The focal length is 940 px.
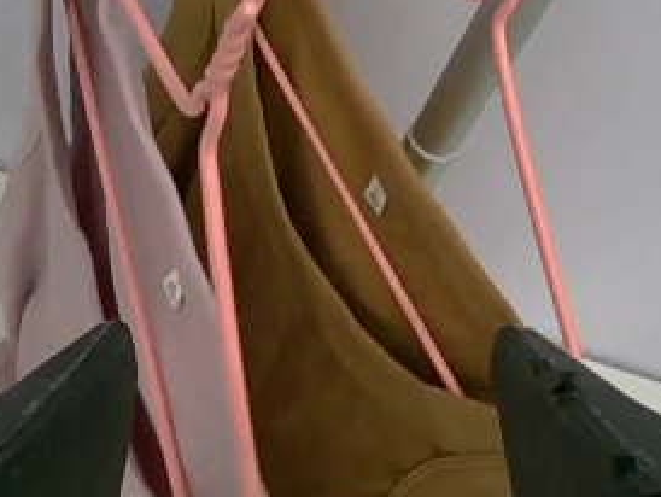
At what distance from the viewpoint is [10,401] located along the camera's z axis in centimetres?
11.1

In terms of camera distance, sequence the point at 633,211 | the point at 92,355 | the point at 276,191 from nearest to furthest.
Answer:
the point at 92,355 < the point at 276,191 < the point at 633,211

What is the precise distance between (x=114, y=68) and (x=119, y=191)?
0.137 ft

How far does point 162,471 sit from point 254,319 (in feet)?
0.56

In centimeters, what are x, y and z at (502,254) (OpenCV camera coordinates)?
(12.2, 0.4, 66.5)

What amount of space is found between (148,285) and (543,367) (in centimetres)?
20.2

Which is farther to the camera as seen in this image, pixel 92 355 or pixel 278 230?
pixel 278 230

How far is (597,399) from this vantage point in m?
0.11

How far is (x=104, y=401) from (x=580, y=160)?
1.590 ft

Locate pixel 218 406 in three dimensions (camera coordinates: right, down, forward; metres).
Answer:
(-0.030, 0.042, 0.254)

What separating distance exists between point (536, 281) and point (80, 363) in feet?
1.94

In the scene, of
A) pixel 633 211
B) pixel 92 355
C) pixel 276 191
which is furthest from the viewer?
pixel 633 211

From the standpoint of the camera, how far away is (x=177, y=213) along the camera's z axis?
0.950 feet

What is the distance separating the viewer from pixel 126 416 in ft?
0.47

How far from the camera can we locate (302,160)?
15.36 inches

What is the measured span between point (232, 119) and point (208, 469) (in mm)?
193

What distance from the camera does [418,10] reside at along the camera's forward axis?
0.50m

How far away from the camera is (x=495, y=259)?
0.67 metres

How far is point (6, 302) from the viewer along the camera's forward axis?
543mm

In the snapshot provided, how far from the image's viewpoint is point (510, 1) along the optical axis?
0.873 feet

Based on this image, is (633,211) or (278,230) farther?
(633,211)

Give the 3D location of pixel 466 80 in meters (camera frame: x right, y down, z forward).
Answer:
(0.049, -0.060, 0.338)
